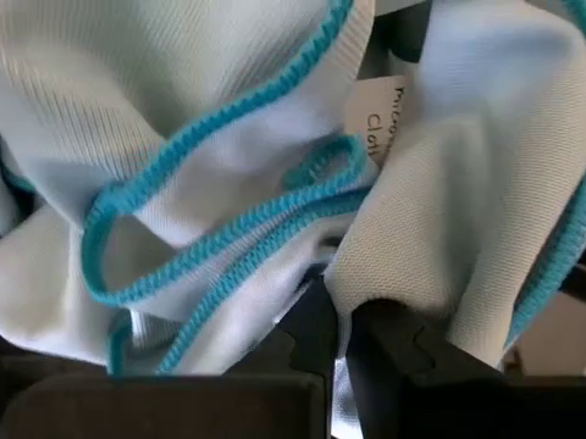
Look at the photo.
how far point (169, 370) from point (344, 322)
[centimeters] Number only.
5.9
Can you estimate how far point (22, 373) is from point (548, 387)? [centimeters] Number only.
24.4
From where this photo was taken, how far away is point (344, 322)? [centimeters] Number only.
8.9
If you measured from the camera, how much farther would point (22, 373) be than point (423, 261)? [centimeters] Number only.
11.4
Which is nearer in depth, point (354, 253) or point (548, 387)?
point (548, 387)
Seen from the camera, which is farther off, point (169, 370) or point (391, 215)?
point (169, 370)
How far off is point (354, 253) from point (391, 215)? [centimeters] Number only.
1.3
